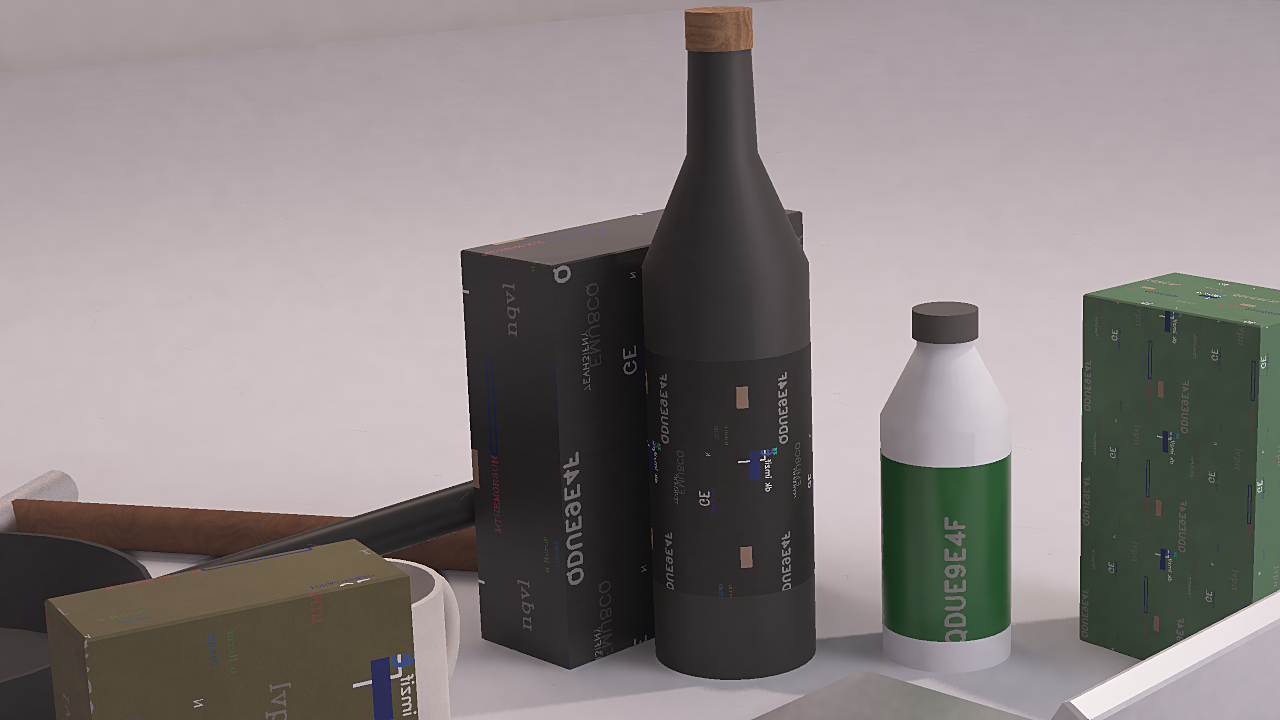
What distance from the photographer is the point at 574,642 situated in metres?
1.066

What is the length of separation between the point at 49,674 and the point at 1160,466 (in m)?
0.493

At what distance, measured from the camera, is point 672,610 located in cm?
105.5

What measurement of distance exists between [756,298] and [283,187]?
60.73 inches

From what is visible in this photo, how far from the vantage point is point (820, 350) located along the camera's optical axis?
166.5 cm

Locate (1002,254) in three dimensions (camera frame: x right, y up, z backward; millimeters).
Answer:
(314, 91, -1984)

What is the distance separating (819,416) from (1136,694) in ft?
3.171

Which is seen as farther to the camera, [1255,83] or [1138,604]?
[1255,83]

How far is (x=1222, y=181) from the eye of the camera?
2.305m

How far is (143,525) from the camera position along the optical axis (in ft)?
4.090

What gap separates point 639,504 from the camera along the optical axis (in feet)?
3.552

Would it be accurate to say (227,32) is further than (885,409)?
Yes

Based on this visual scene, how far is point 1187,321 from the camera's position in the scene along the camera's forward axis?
99.8 centimetres

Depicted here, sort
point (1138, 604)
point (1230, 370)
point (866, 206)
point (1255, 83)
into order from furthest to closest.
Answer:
point (1255, 83) > point (866, 206) > point (1138, 604) > point (1230, 370)

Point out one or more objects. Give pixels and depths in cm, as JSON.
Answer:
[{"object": "box", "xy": [1177, 458], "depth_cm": 101.6}]

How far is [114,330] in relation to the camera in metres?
1.814

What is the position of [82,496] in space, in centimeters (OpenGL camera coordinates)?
(-33.3, -8.2, -137.1)

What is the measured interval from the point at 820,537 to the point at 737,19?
0.350 m
